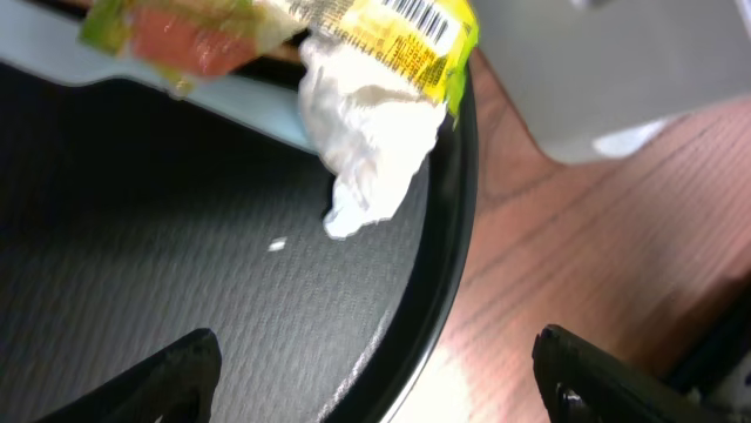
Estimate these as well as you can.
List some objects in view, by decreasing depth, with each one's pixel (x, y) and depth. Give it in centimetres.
- black round tray: [135, 219]; 15.1 cm
- white crumpled tissue: [372, 128]; 14.2 cm
- yellow plastic wrapper: [428, 44]; 13.3 cm
- red green snack wrapper: [161, 38]; 12.1 cm

